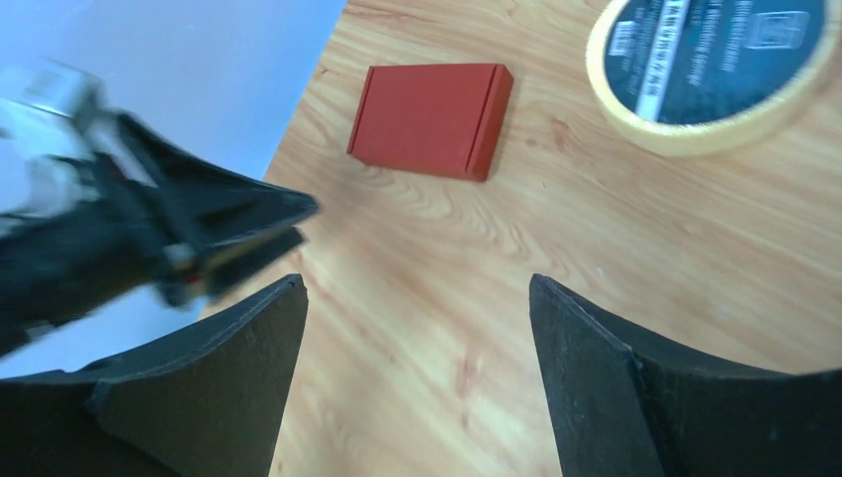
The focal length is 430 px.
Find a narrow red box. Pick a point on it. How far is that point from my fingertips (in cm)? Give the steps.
Where the fingertips would meet: at (399, 287), depth: about 14.9 cm
Narrow red box: at (431, 111), depth: about 32.7 cm
Ahead = object depth - fingertip depth = 32.7 - 14.9 = 17.8 cm
Right of the fingertips: about 1.7 cm
Down from the fingertips: about -11.3 cm
Distance = sqrt(ahead^2 + right^2 + down^2) = sqrt(17.8^2 + 1.7^2 + (-11.3)^2) = 21.2 cm
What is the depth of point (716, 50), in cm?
21.2
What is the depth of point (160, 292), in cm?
24.8
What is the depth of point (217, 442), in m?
0.09
